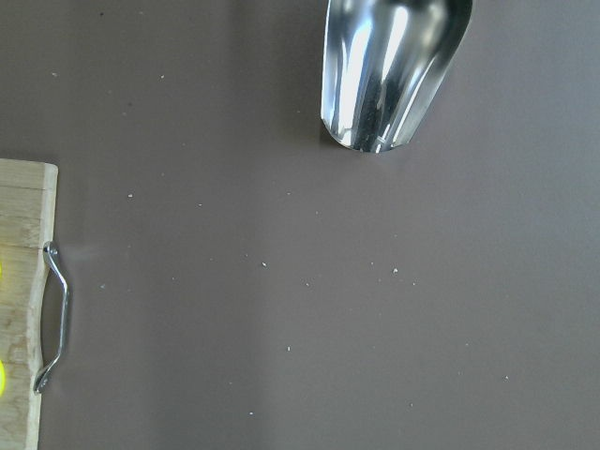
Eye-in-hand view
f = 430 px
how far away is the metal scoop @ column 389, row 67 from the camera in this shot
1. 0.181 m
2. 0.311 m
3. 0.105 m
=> 2
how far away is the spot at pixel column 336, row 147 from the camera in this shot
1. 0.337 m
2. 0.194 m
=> 1
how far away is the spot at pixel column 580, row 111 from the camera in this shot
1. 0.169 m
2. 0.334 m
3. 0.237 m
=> 2
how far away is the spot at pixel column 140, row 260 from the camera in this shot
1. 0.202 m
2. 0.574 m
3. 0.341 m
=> 3
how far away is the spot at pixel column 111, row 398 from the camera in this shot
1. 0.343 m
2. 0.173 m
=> 1
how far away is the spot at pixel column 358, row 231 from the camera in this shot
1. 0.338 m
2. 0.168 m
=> 1
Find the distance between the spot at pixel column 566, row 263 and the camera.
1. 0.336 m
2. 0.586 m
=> 1
